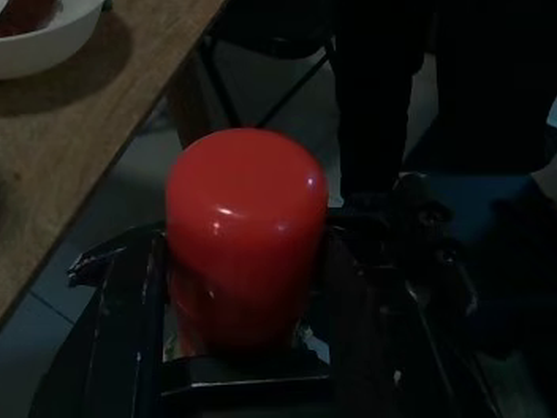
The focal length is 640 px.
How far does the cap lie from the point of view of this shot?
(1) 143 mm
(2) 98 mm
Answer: 2
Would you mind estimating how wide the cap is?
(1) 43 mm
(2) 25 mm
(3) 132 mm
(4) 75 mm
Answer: 2
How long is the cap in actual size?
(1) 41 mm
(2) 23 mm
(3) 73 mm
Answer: 1
